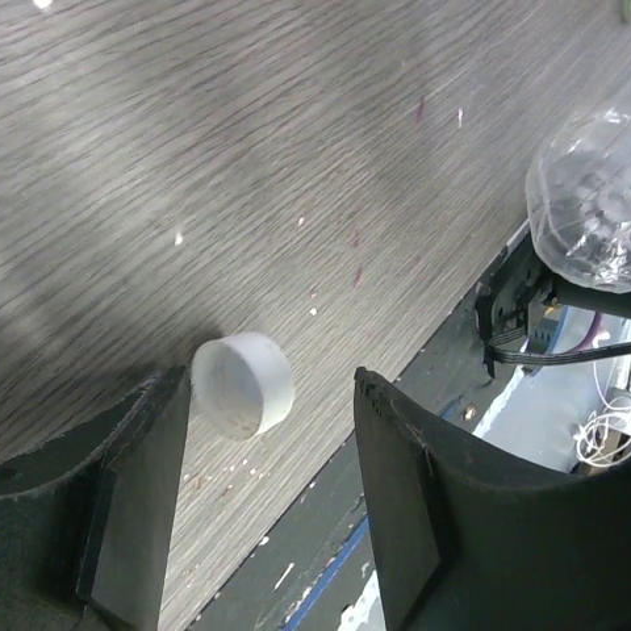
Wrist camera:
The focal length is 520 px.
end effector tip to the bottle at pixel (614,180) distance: 12.3 cm
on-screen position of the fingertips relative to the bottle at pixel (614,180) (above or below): below
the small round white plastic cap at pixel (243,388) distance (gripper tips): 0.8 cm
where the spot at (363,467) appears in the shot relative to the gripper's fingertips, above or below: below
